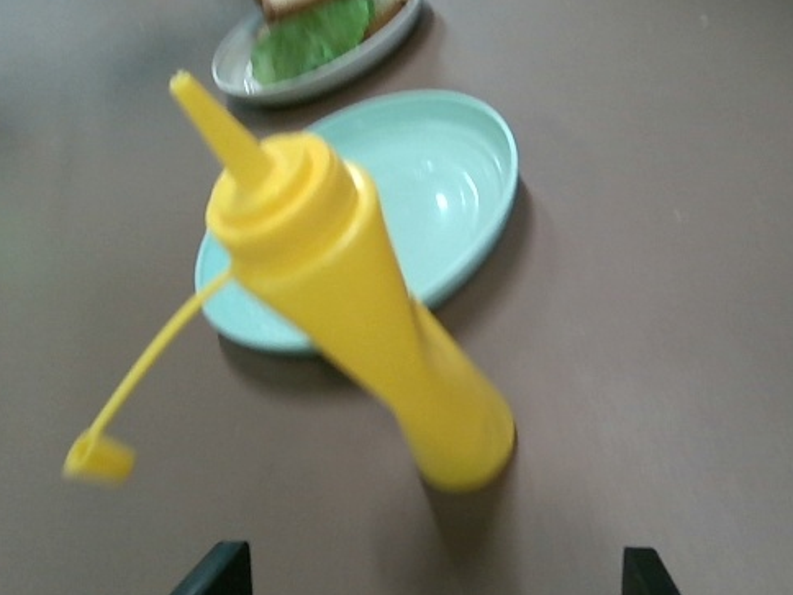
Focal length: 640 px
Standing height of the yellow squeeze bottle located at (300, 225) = 17.1 cm
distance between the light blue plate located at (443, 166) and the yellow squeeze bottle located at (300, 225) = 25.8 cm
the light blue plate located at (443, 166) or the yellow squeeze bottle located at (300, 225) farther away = The light blue plate
